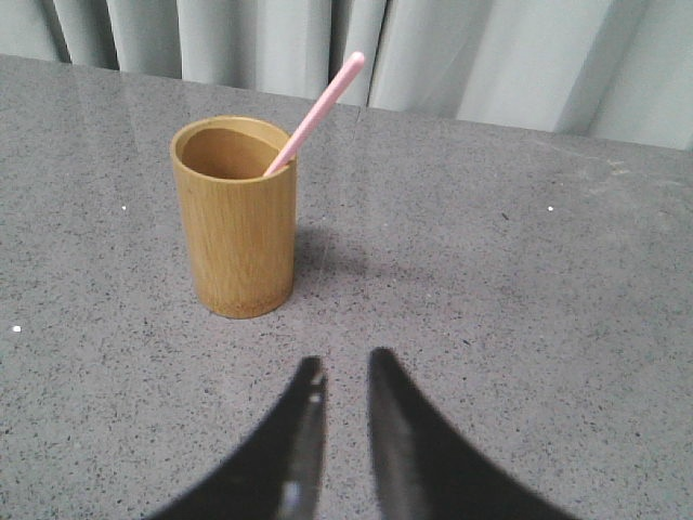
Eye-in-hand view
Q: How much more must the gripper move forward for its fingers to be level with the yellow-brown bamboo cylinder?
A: about 22.0cm
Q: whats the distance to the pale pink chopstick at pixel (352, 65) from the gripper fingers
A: about 19.8cm
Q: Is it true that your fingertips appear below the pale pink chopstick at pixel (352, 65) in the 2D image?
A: yes
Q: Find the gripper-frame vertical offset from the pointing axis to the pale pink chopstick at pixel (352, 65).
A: 6.2cm up
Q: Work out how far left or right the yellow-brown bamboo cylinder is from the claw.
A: 7.1cm left
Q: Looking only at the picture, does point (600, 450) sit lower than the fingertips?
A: yes
